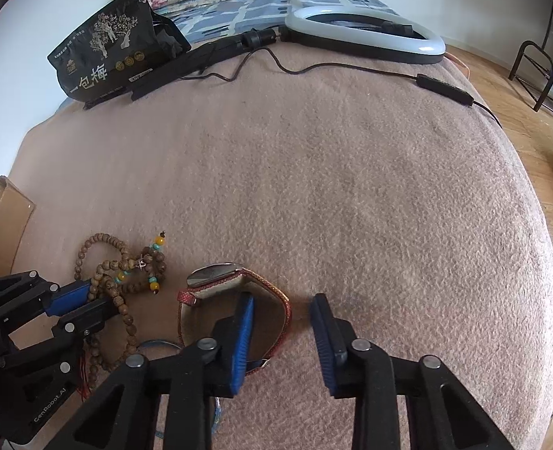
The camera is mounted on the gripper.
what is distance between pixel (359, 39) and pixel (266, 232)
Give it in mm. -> Approximately 256 millimetres.
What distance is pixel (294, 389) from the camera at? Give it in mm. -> Close to 103 millimetres.
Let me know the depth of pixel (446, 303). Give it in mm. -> I'd say 108 millimetres.
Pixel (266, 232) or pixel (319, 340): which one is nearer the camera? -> pixel (319, 340)
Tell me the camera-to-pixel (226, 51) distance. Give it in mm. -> 252 millimetres, roughly.
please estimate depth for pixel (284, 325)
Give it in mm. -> It's about 114 millimetres away.
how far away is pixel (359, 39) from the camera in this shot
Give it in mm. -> Its depth is about 210 millimetres.
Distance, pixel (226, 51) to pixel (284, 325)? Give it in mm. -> 321 millimetres or so.
